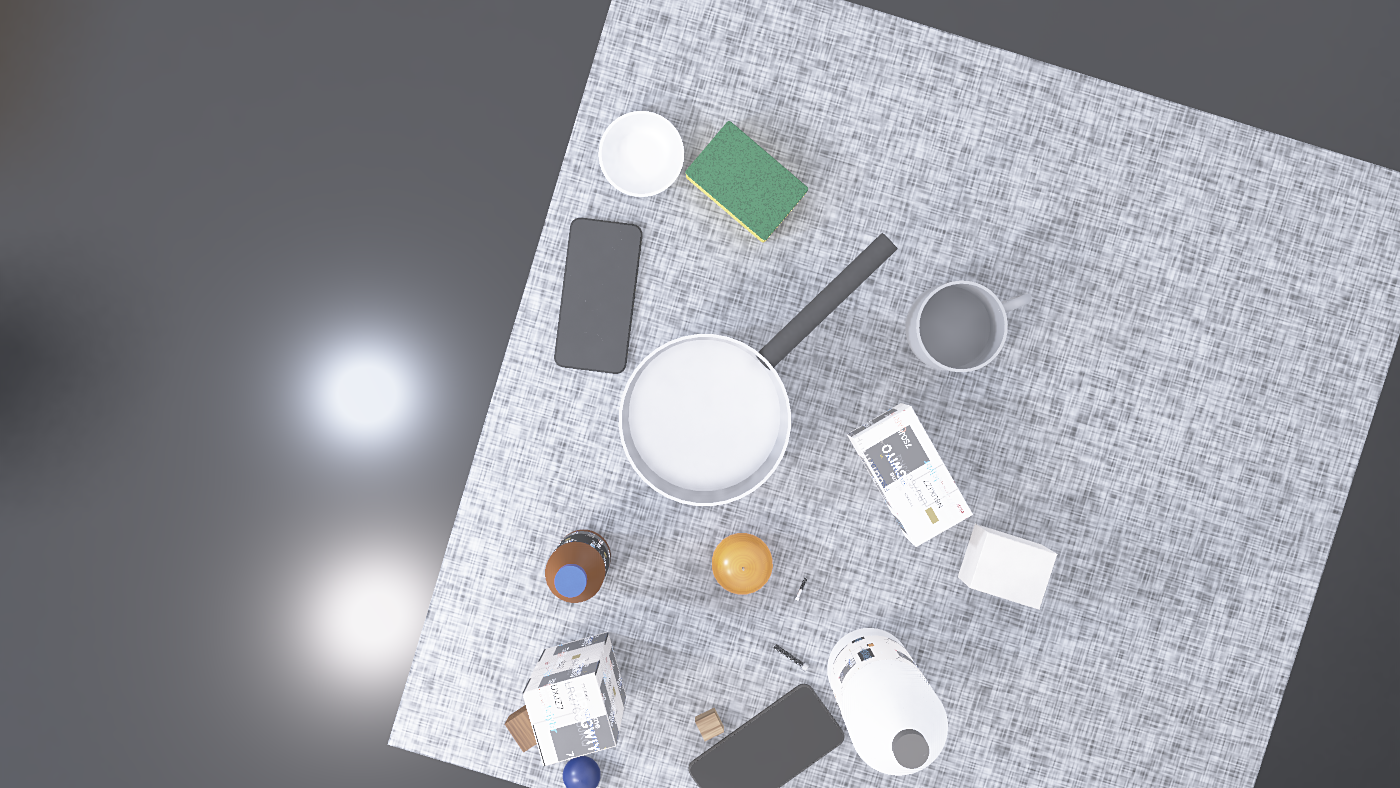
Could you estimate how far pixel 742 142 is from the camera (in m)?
1.493

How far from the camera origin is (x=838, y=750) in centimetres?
155.5

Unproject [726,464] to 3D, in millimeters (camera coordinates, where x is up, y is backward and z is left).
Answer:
(-74, -1540, -28)

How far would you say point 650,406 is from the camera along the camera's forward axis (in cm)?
153.8

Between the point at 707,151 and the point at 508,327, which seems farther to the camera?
the point at 508,327

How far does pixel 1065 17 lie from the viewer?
2176 mm

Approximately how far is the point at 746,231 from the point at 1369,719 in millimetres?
1348

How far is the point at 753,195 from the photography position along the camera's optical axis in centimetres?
149.5

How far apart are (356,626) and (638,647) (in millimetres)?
801

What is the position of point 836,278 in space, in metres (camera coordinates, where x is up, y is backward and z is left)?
(0.112, -1.429, -0.133)

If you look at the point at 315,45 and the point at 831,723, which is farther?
the point at 315,45

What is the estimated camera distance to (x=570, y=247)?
152.7cm

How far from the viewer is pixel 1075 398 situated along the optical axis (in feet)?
5.059

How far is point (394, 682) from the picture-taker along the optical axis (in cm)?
221.1

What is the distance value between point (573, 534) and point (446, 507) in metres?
0.733

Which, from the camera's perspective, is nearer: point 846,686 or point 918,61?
point 846,686

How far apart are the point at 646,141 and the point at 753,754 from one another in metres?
0.651
